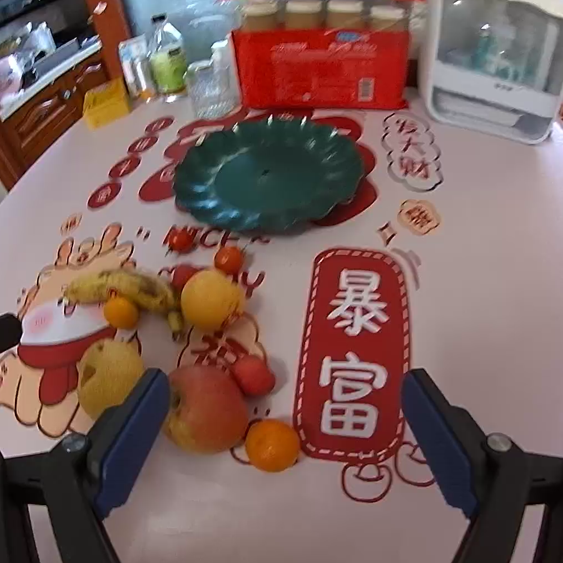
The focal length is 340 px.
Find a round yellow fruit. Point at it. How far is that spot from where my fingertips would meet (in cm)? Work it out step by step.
Where the fingertips would meet: pixel (288, 373), depth: about 12.9 cm
Round yellow fruit: pixel (211, 302), depth: about 26.9 cm
Ahead = object depth - fingertip depth = 26.9 - 12.9 = 14.0 cm
Right of the fingertips: about -6.1 cm
Down from the fingertips: about -1.9 cm
Total distance = sqrt(ahead^2 + right^2 + down^2) = sqrt(14.0^2 + (-6.1)^2 + (-1.9)^2) = 15.4 cm
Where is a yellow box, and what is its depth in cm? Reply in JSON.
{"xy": [106, 104], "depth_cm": 57.6}
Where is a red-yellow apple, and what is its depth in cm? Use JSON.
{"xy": [208, 417], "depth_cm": 20.6}
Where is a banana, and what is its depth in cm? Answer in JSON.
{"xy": [149, 292], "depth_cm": 30.0}
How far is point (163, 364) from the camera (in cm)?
28.6
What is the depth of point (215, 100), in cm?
52.8
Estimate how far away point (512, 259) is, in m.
0.323
